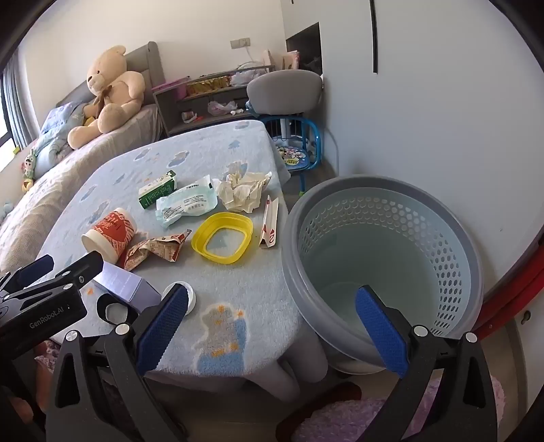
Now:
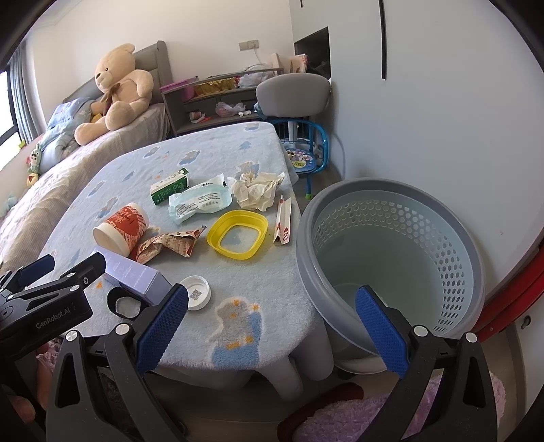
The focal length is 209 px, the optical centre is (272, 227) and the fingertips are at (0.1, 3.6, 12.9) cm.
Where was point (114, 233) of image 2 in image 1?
[101, 240]
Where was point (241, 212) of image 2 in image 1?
[226, 214]
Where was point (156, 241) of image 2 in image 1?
[142, 246]
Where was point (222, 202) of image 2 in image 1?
[208, 204]
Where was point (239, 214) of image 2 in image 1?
[225, 217]
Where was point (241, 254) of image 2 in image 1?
[227, 258]
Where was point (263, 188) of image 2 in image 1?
[248, 188]
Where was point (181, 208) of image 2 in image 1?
[167, 212]
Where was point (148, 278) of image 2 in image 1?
[132, 286]
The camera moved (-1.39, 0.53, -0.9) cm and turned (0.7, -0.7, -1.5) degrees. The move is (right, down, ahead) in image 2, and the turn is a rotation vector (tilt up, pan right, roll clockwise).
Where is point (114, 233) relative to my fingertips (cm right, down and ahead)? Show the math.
Match in image 1: (101, 240)
Lens distortion: too large to triangulate
Depth by eye: about 22.3 cm
Right of the camera: about -21.3 cm
Down from the camera: about 0.8 cm
From the fingertips = (right, down, depth) - fingertips = (-21.3, 0.8, 22.3) - (0.1, 3.6, 12.9) = (-21.4, -2.8, 9.4) cm
Between the fingers? no
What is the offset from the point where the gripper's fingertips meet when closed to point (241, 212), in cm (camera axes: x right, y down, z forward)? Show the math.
Match in image 1: (226, 214)
Lens distortion: small
Corrected for the turn = (226, 214) rotated by (-0.7, 0.7, 1.5) degrees = (229, 215)
Parallax in x = 229 - 241 = -12 px
Pixels from centre = 229 - 272 = -43 px
Depth = (focal length * move right - pixels from centre * move ahead) / parallax = (209 * (-1.39) - (-43) * (-0.9)) / (-12) = (-290.51 - 38.7) / (-12) = -329.21 / (-12) = 27.4 cm
Right of the camera = (x - centre x) * depth / focal length = (241 - 272) * 27.4 / 209 = -4.1 cm
Down from the camera = (y - centre y) * depth / focal length = (212 - 227) * 27.4 / 209 = -2.0 cm
From the fingertips = (right, down, depth) - fingertips = (-4.1, -2.0, 27.4) - (0.1, 3.6, 12.9) = (-4.2, -5.6, 14.5) cm
Between the fingers? no
